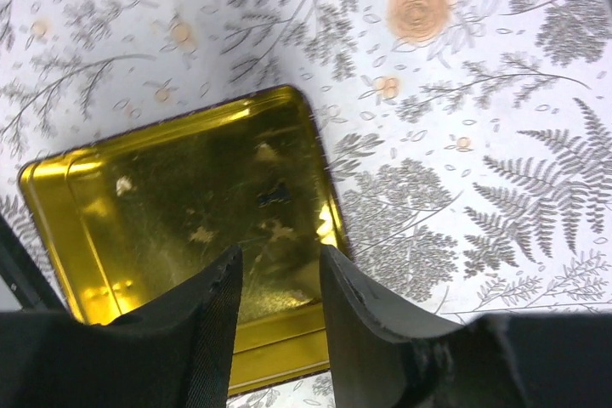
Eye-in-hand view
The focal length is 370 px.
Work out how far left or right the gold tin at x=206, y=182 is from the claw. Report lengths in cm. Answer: I'd say 5.2cm left.
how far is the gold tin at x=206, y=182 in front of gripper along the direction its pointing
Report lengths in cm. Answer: The gold tin at x=206, y=182: 9.4cm.
